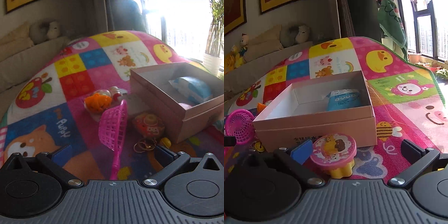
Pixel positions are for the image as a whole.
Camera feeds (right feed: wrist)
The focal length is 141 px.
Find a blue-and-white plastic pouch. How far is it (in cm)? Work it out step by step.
Position in the image: (343, 99)
Endpoints: (328, 101), (360, 96)
Apparent size = √((360 − 328)² + (101 − 96)²) = 32 px
True size ≈ 6.2 cm
Depth = focal length × true size ÷ apparent size = 141 × 6.2 ÷ 32 = 27.3 cm
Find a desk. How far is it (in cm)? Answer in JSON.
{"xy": [410, 111], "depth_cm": 28.8}
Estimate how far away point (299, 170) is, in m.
0.064
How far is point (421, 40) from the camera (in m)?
2.741
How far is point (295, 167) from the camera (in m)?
0.066
